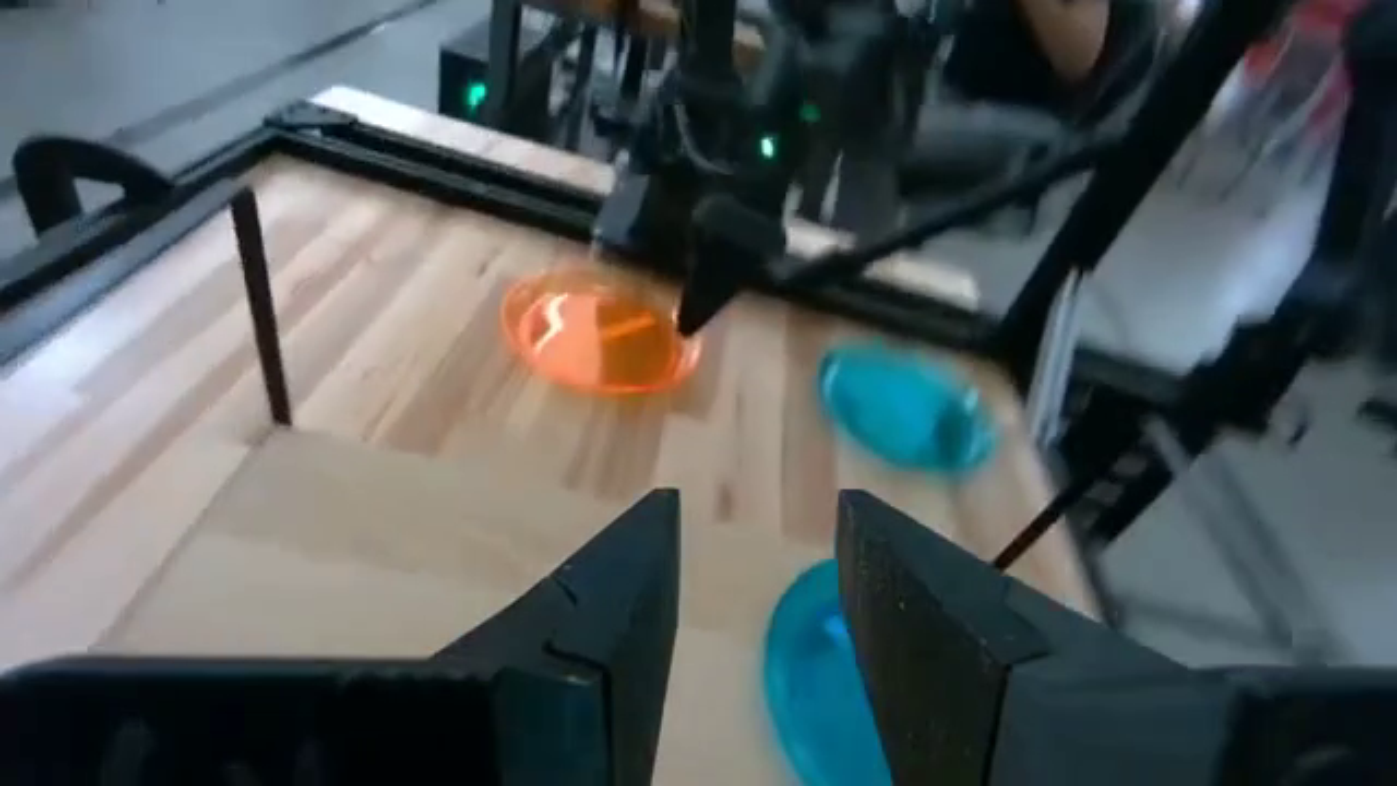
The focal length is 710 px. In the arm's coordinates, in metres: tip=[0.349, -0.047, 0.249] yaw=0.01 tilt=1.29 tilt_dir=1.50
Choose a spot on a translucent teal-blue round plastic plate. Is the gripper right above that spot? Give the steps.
Translucent teal-blue round plastic plate: at (817, 701)
Where the gripper would land: below the image
Gap right in the image: about 0.101 m
Gap up in the image: about 0.102 m
Image right, in the arm's axes = (cos(yaw), sin(yaw)) = (cos(0.01), sin(0.01)) = (1.000, 0.010)
Image up, in the arm's axes = (-sin(yaw), cos(yaw)) = (-0.010, 1.000)
Move = gap right * image right + gap up * image up = 0.101 * (1.000, 0.010) + 0.102 * (-0.010, 1.000) = (0.100, 0.103) m
Target = tip + move = (0.349, -0.047) + (0.100, 0.103) = (0.449, 0.056) m
Length of the move = sqrt(0.100^2 + 0.103^2) = 0.144 m
Lined up (within 0.02 m)? 0.144 >= 0.02, so no
